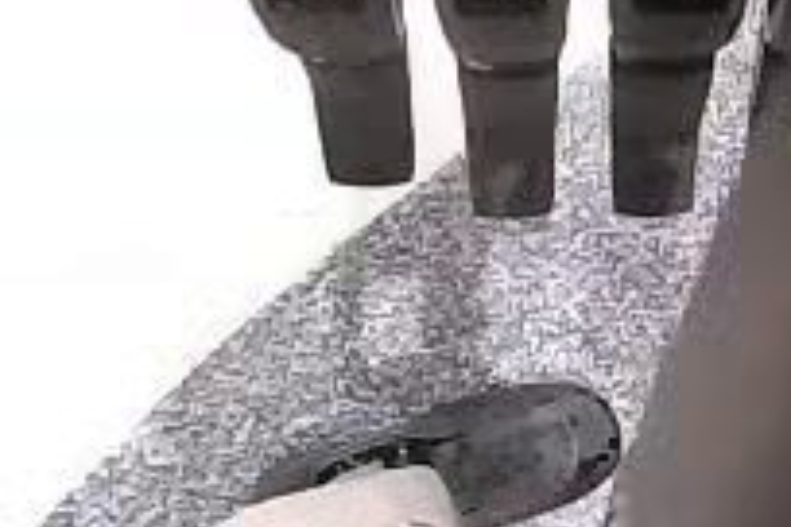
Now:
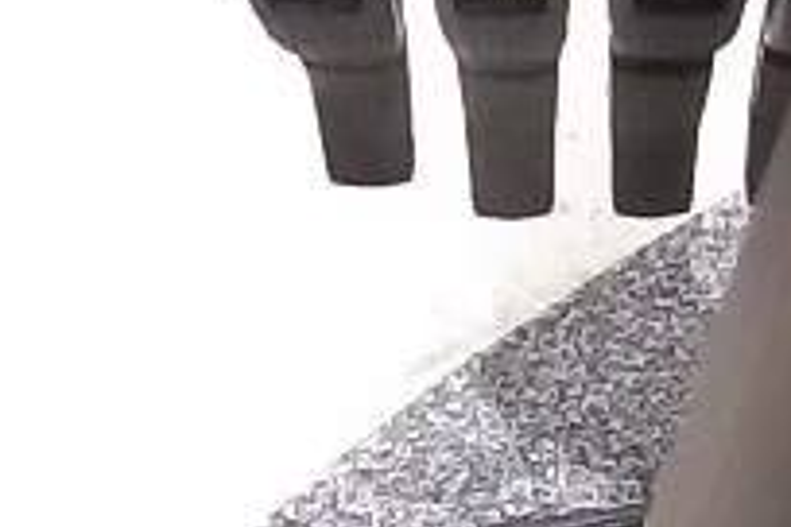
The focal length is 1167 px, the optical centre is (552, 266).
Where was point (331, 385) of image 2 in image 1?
[120, 371]
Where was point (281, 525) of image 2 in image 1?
[86, 491]
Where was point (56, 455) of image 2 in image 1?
out of view
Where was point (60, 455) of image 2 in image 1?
out of view
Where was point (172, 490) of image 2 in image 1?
out of view
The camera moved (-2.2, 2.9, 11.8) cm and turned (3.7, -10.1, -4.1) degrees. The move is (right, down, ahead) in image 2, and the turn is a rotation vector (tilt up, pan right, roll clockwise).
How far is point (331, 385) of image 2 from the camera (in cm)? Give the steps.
In image 1: (120, 371)
Lens distortion: small
Corrected for the turn = (120, 371) rotated by (-3.7, 10.1, 4.1) degrees = (331, 418)
Disparity in y = 418 - 385 = 33 px
Pixels from centre = 418 - 266 = 152 px
Depth = (focal length · move down - pixels from centre · move ahead) / disparity = (1167 · 2.9 - 152 · 11.8) / 33 = (3384.3 - 1793.6) / 33 = 1590.7 / 33 = 48.2 cm
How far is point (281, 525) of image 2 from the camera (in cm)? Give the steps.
In image 1: (86, 491)
Lens distortion: small
Corrected for the turn = (86, 491) rotated by (-3.7, 10.1, 4.1) degrees = (290, 531)
Disparity in x = 290 - 281 = 9 px, too small to triangulate
Estimated depth ≈ 48.1 cm
